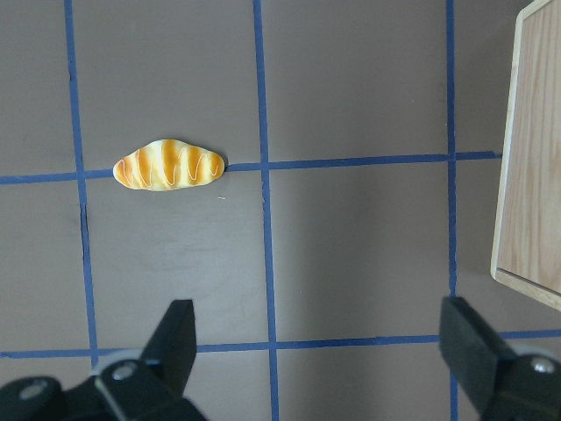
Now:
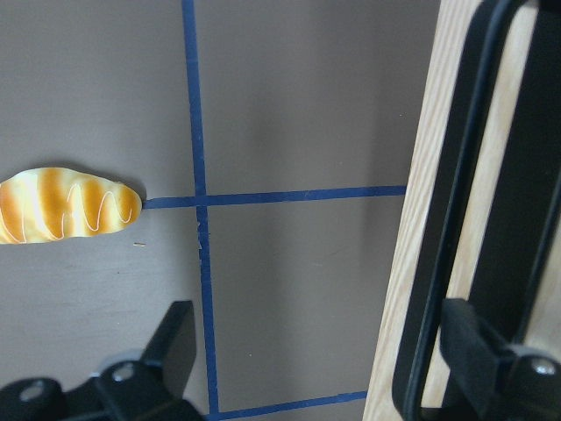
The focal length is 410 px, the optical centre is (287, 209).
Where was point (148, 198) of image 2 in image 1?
[229, 164]
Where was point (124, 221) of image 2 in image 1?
[213, 174]
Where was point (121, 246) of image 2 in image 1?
[209, 198]
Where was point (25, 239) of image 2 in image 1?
[151, 184]
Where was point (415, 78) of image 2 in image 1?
[421, 73]
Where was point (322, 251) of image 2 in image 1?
[355, 207]
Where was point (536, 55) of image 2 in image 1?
out of view
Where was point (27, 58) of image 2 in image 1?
[161, 74]
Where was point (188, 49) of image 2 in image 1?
[257, 63]
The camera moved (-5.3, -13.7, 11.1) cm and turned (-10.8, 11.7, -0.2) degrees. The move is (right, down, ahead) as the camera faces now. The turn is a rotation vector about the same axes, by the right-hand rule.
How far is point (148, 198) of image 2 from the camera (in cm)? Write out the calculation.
Same point in image 1: (229, 164)
Lens distortion: small
With the camera's turn undone = (229, 164) rotated by (10.8, -11.7, 0.2) degrees = (135, 78)
Disparity in y = 78 − 198 = -120 px
Pixels from centre = 78 − 209 = -131 px
Depth = (focal length × move down − pixels from centre × move ahead) / disparity = (410 × (-13.7) − (-131) × 11.1) / (-120) = (-5617 − (-1454.1)) / (-120) = -4162.9 / (-120) = 34.7 cm
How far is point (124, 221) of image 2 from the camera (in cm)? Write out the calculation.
Same point in image 1: (213, 174)
Lens distortion: small
With the camera's turn undone = (213, 174) rotated by (10.8, -11.7, 0.2) degrees = (117, 88)
Disparity in y = 88 − 221 = -133 px
Pixels from centre = 88 − 209 = -121 px
Depth = (focal length × move down − pixels from centre × move ahead) / disparity = (410 × (-13.7) − (-121) × 11.1) / (-133) = (-5617 − (-1343.1)) / (-133) = -4273.9 / (-133) = 32.1 cm
